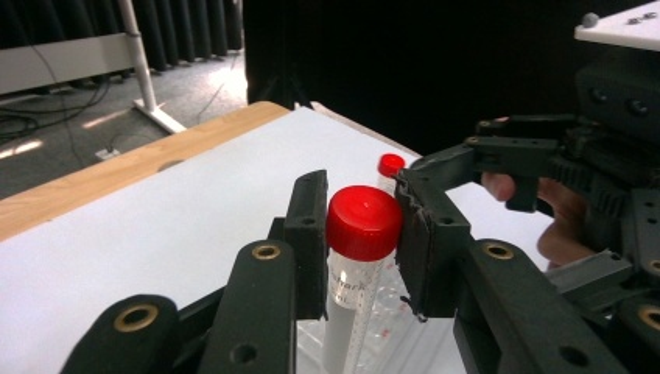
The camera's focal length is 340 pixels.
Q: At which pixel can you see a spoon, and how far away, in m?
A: I don't see any spoon in this image.
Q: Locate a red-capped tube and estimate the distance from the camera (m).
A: 358,265, 0.09 m
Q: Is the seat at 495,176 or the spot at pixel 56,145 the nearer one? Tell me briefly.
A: No seat in view, so I can't say.
